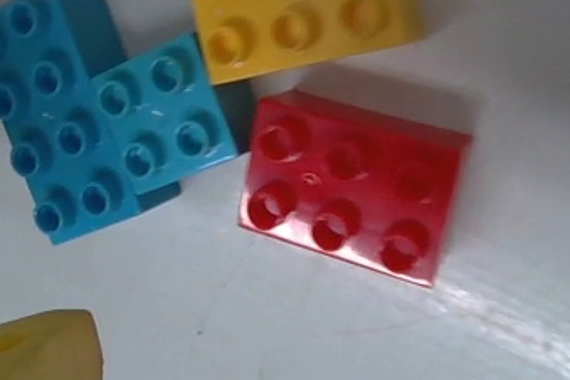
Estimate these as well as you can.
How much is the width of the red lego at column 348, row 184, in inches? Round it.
2 in

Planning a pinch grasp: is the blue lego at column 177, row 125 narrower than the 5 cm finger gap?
yes

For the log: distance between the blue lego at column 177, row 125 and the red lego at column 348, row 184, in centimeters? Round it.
4 cm

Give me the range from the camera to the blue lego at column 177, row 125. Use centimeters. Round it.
16 cm

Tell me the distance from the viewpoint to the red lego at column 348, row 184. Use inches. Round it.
6 in

